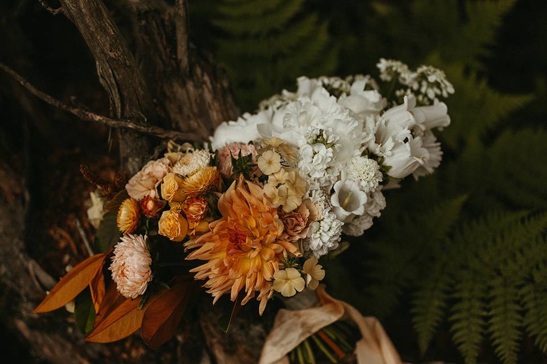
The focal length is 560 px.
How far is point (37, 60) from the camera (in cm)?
72.2
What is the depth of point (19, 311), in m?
0.70
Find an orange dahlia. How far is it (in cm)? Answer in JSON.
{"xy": [242, 245], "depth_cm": 49.7}
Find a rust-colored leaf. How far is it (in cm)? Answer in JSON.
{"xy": [119, 318], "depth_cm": 54.4}
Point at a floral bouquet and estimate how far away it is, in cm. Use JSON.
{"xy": [254, 201], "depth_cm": 49.6}
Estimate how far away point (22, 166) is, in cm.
73.5
